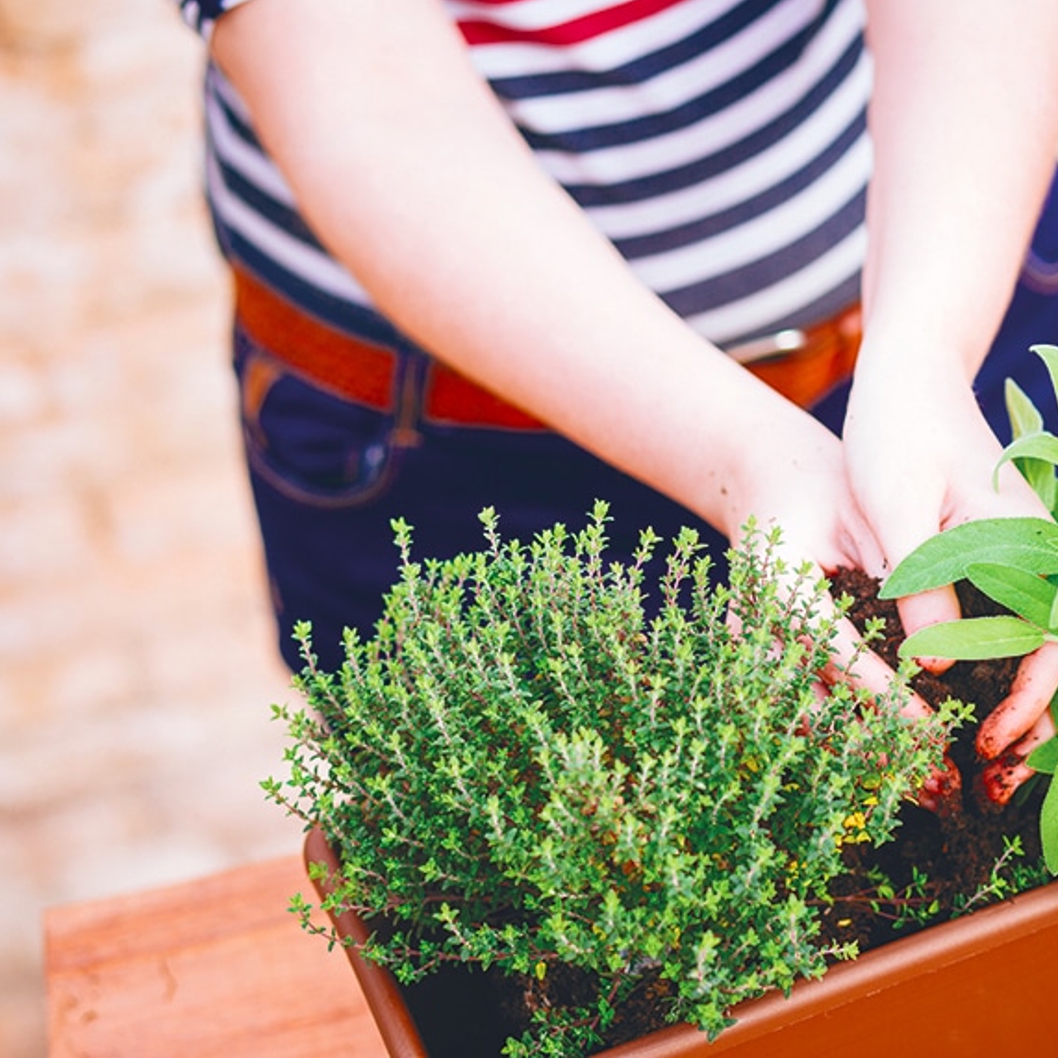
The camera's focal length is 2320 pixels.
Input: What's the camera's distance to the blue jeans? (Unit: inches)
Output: About 41 inches.
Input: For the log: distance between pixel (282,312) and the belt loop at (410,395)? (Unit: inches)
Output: About 3 inches.
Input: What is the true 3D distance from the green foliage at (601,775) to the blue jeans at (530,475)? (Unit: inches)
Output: About 15 inches.
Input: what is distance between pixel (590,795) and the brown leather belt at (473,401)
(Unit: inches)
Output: About 15 inches.
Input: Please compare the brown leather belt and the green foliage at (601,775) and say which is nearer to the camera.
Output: The green foliage.
